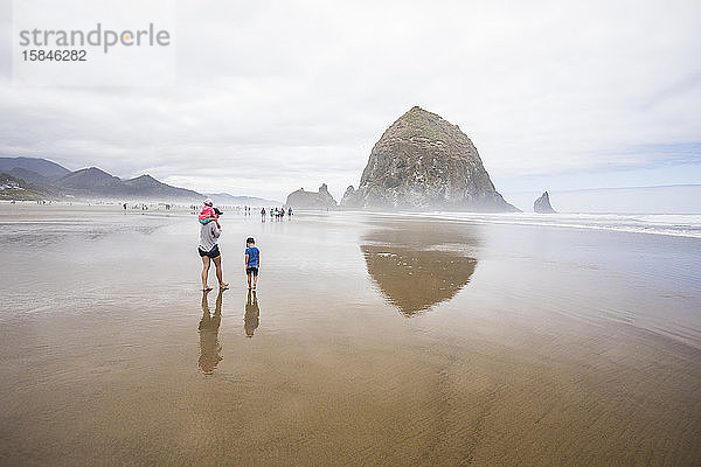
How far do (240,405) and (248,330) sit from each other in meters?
2.29

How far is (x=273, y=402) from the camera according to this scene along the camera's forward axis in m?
3.76

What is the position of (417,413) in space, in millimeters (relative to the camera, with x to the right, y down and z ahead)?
(710, 1908, 3648)

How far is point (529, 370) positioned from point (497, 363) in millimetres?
410

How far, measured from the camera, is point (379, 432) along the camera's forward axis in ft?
11.0

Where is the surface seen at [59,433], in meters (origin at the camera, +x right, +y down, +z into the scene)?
(-2.66, 1.83, 3.15)

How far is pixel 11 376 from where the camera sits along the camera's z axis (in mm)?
4074

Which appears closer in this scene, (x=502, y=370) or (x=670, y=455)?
(x=670, y=455)

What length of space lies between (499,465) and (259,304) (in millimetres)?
5551

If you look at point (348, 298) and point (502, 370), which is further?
point (348, 298)

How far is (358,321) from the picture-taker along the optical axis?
21.4 ft

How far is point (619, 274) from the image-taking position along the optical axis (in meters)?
11.2

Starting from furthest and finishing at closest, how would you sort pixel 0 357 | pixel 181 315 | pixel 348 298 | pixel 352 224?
pixel 352 224, pixel 348 298, pixel 181 315, pixel 0 357

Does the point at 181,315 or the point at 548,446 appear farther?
the point at 181,315

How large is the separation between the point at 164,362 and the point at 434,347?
385 centimetres

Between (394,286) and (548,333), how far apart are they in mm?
3972

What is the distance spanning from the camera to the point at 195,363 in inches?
181

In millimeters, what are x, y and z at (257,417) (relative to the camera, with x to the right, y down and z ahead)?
(-938, 1858, 3486)

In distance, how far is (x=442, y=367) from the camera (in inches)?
185

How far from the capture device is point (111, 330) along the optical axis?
562 centimetres

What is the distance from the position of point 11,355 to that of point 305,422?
423 centimetres

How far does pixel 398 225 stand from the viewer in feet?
122

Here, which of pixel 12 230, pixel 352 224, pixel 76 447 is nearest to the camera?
pixel 76 447
